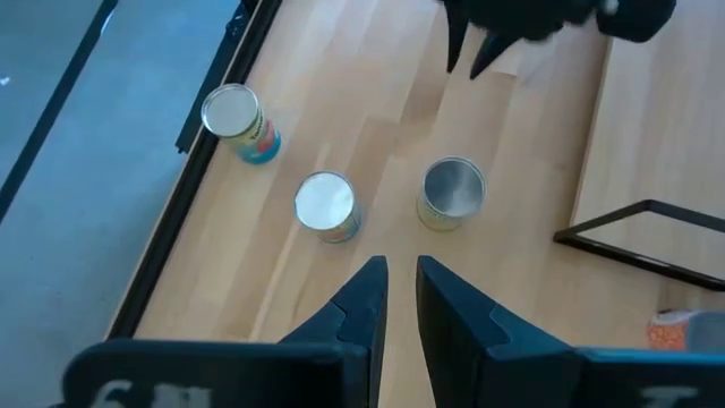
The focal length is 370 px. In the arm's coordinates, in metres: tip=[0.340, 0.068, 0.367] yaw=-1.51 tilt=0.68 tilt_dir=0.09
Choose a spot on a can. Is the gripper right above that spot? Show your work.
Can: at (235, 119)
Where the gripper would land: (383, 318)
Gap right in the image: about -0.174 m
Gap up in the image: about 0.224 m
Image right, in the arm's axes = (cos(yaw), sin(yaw)) = (cos(-1.51), sin(-1.51)) = (0.061, -0.998)
Image up, in the arm's axes = (-sin(yaw), cos(yaw)) = (0.998, 0.061)
Move = gap right * image right + gap up * image up = -0.174 * (0.061, -0.998) + 0.224 * (0.998, 0.061) = (0.213, 0.187) m
Target = tip + move = (0.340, 0.068) + (0.213, 0.187) = (0.553, 0.255) m
Distance to move = sqrt(0.213^2 + 0.187^2) = 0.283 m
Lined up (within 0.02 m)? 0.283 >= 0.02, so no
